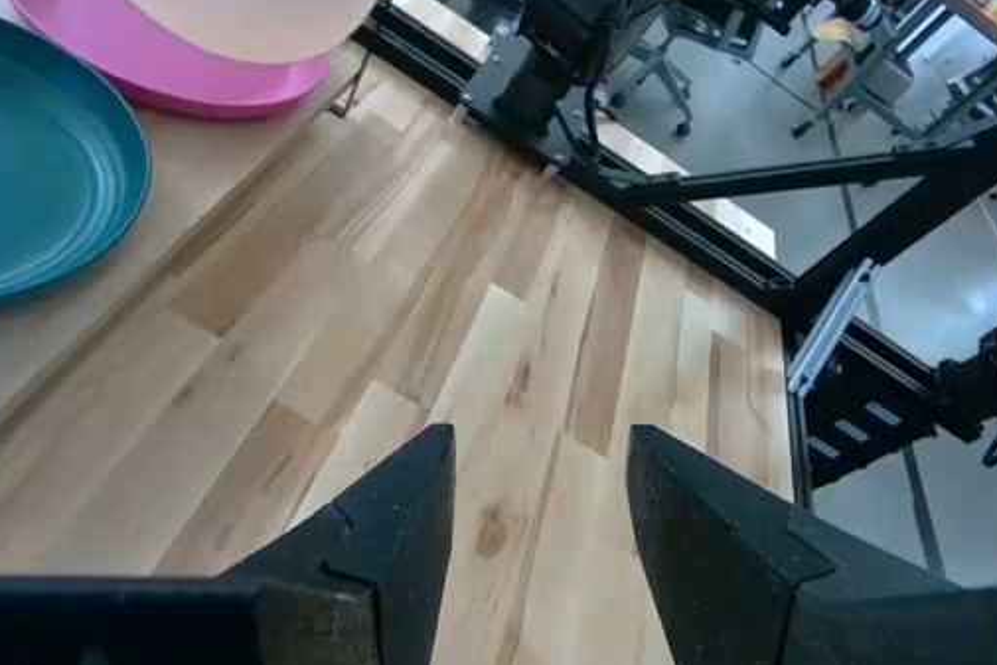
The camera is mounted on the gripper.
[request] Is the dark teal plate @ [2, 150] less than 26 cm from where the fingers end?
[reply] no
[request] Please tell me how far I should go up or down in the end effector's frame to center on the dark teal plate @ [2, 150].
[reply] up by 3.8 cm
